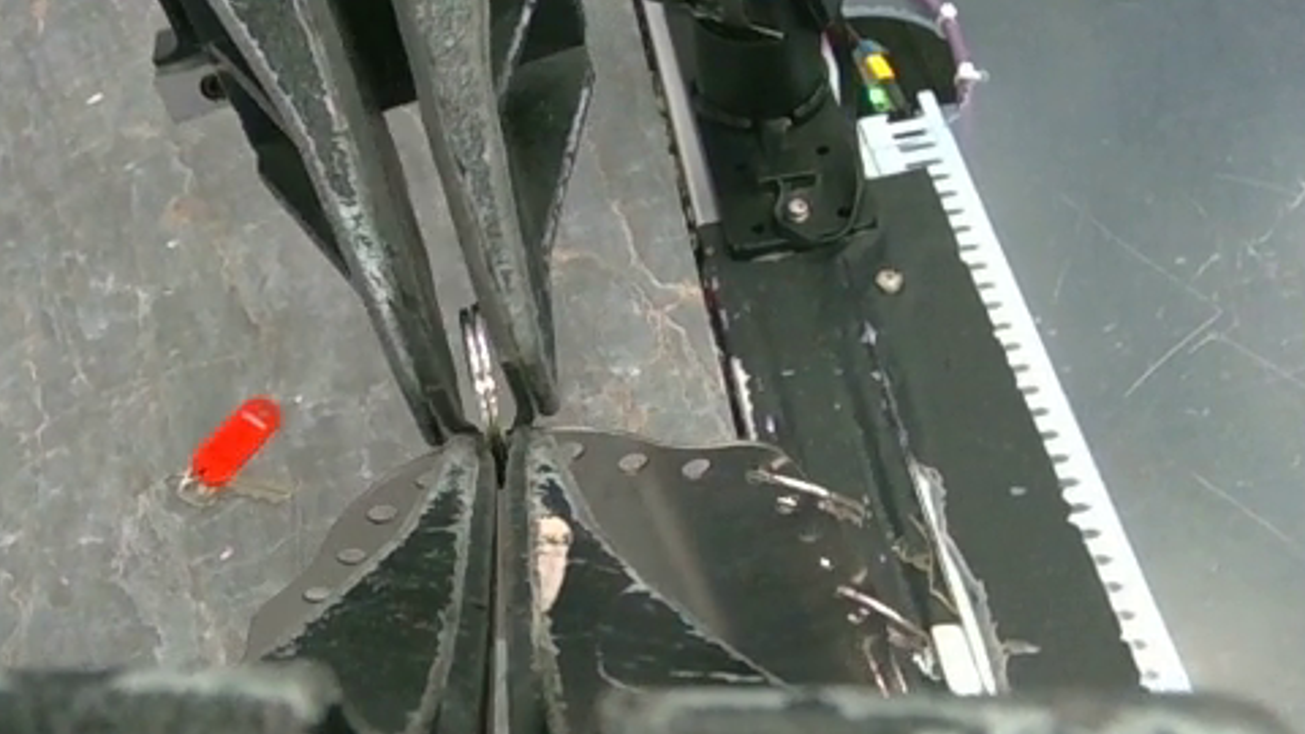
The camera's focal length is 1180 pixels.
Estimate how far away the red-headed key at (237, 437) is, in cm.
52.1
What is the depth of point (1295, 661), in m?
0.40
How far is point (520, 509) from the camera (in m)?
0.12
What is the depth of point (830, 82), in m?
0.57
